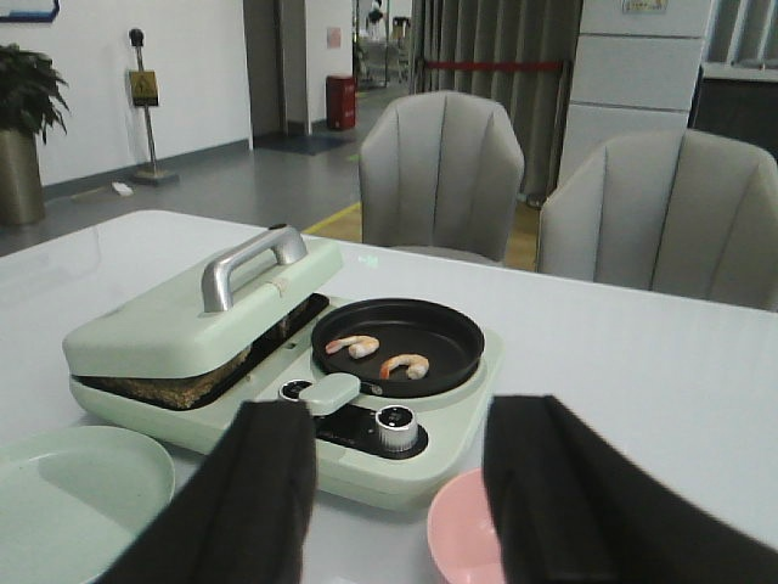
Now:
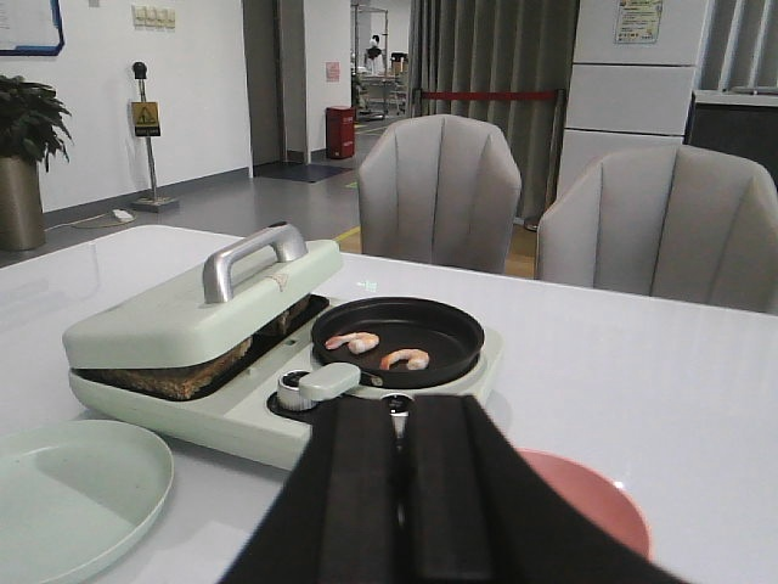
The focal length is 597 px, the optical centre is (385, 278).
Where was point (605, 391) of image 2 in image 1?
[604, 393]
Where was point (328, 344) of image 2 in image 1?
[328, 348]
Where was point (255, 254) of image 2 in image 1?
[255, 259]
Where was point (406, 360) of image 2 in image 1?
[406, 366]
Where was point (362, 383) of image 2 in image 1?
[362, 392]
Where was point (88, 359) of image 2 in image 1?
[88, 367]
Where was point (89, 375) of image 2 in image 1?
[90, 382]
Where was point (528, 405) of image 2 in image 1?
hidden
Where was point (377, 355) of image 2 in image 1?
[377, 360]
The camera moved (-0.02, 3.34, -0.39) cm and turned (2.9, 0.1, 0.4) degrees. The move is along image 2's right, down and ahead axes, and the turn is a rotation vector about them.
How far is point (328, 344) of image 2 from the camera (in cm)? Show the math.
In image 1: (328, 348)
Lens distortion: small
With the camera's turn undone = (328, 348) rotated by (-2.9, -0.1, -0.4) degrees = (327, 379)
Parallax in y = 379 - 344 = 35 px
Pixels from centre = 379 - 278 = 101 px
Depth = (focal length · move down - pixels from centre · move ahead) / parallax = (597 · 3.34 - 101 · (-0.39)) / 35 = (1993.98 - (-39.39)) / 35 = 2033.37 / 35 = 58.1 cm
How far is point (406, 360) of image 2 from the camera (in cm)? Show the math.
In image 1: (406, 366)
Lens distortion: small
With the camera's turn undone = (406, 366) rotated by (-2.9, -0.1, -0.4) degrees = (406, 397)
Parallax in y = 397 - 360 = 37 px
Pixels from centre = 397 - 278 = 119 px
Depth = (focal length · move down - pixels from centre · move ahead) / parallax = (597 · 3.34 - 119 · (-0.39)) / 37 = (1993.98 - (-46.41)) / 37 = 2040.39 / 37 = 55.1 cm
